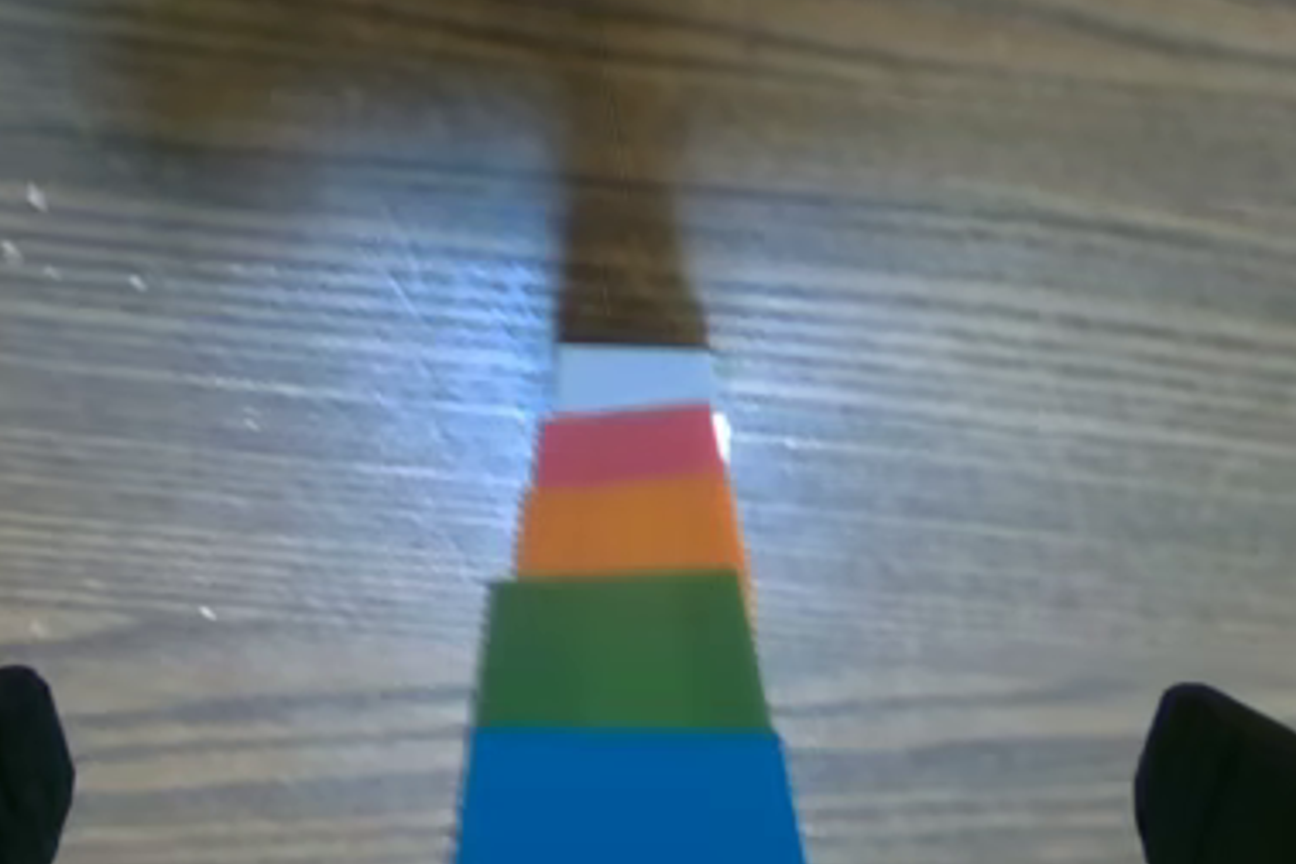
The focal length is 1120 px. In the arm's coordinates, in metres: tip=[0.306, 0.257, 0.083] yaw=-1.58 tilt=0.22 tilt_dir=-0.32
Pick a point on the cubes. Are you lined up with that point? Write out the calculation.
Cubes: pixel (629, 694)
Spot straight below the gripper: (606, 727)
Gap right in the image ≈ 0.002 m
Gap up in the image ≈ 0.001 m
Image right, in the arm's axes = (cos(yaw), sin(yaw)) = (cos(-1.58), sin(-1.58)) = (-0.009, -1.000)
Image up, in the arm's axes = (-sin(yaw), cos(yaw)) = (1.000, -0.009)
Move = gap right × image right + gap up × image up = 0.002 × (-0.009, -1.000) + 0.001 × (1.000, -0.009) = (0.001, -0.002) m
New position = tip + move = (0.306, 0.257) + (0.001, -0.002) = (0.307, 0.255) m
Length of the move = √(0.001² + (-0.002)²) = 0.002 m
Lined up (within 0.02 m)? 0.002 < 0.02, so yes
